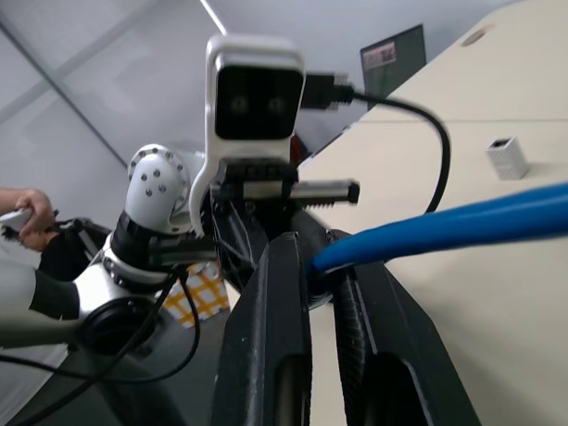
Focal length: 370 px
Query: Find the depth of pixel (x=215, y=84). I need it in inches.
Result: Roughly 6.0 inches.
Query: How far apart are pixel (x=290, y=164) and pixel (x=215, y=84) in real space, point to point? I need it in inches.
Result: Roughly 1.9 inches.
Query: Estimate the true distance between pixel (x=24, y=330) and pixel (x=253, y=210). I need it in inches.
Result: Roughly 9.8 inches.
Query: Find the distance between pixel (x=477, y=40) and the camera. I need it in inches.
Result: Roughly 25.5 inches.
